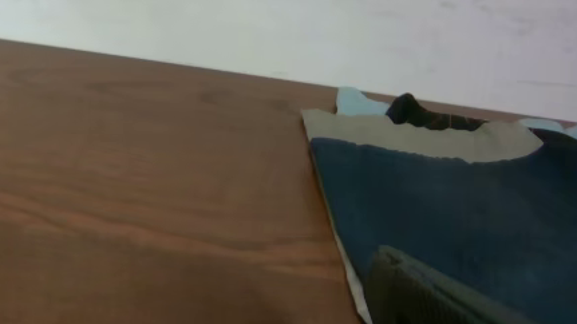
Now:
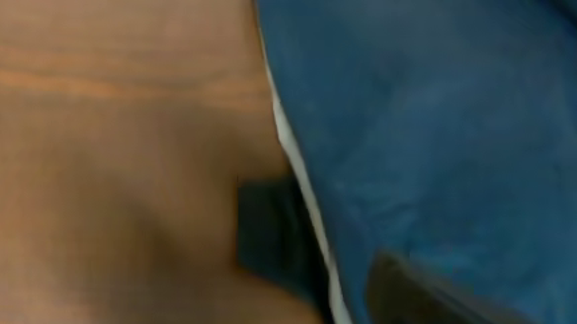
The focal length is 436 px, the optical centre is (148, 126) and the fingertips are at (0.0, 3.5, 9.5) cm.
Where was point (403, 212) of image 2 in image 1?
out of view
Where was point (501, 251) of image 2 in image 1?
out of view
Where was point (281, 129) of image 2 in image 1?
[359, 300]
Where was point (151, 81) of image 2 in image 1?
[216, 238]
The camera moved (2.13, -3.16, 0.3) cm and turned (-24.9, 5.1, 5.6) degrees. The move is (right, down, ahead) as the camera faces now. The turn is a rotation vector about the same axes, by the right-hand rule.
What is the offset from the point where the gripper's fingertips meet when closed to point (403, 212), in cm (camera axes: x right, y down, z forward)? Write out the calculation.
In image 1: out of view, so can't triangulate
Estimated depth ≈ 25.4 cm
Right of the camera = (x - centre x) * depth / focal length = (403 - 148) * 25.4 / 436 = 14.9 cm
Down from the camera = (y - centre y) * depth / focal length = (212 - 126) * 25.4 / 436 = 5.0 cm
From the fingertips = (right, down, depth) - fingertips = (14.9, 5.0, 25.4) - (0.0, 3.5, 9.5) = (14.9, 1.5, 15.9) cm
Would the fingertips close on that exact spot? no
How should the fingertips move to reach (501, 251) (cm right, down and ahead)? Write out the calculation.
In image 1: out of view, so can't triangulate
Estimated depth ≈ 23.7 cm
Right of the camera ≈ 19.4 cm
Down from the camera ≈ 6.9 cm
From the fingertips = (right, down, depth) - fingertips = (19.4, 6.9, 23.7) - (0.0, 3.5, 9.5) = (19.4, 3.4, 14.2) cm
Would the fingertips close on that exact spot? no
